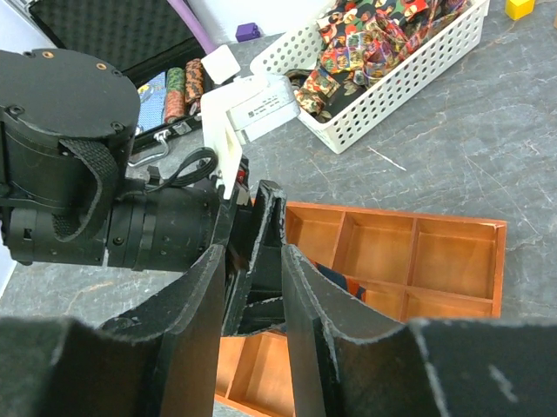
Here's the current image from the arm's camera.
<question>I need to know whether the wooden tray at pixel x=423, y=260 is less than 170mm from the hand's fingertips.</question>
<answer>No.</answer>
